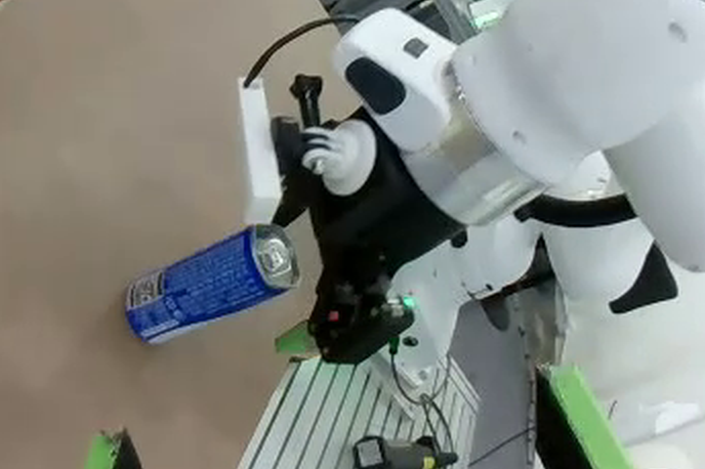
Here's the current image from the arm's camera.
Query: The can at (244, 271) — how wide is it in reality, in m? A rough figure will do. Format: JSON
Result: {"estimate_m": 0.04}
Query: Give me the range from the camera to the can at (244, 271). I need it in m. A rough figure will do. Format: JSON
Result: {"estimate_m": 0.45}
